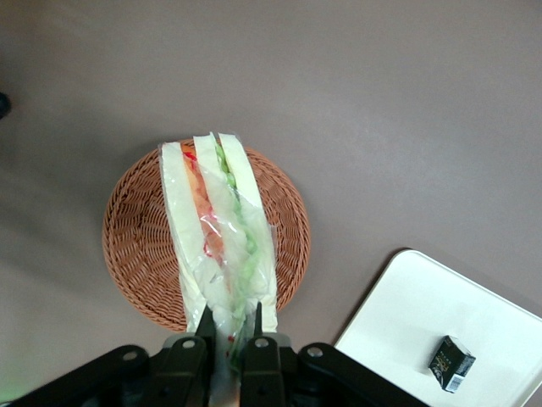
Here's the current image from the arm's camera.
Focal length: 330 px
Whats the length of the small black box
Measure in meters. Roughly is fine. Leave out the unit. 0.07
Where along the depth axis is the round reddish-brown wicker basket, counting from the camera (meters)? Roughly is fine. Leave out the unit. 0.50
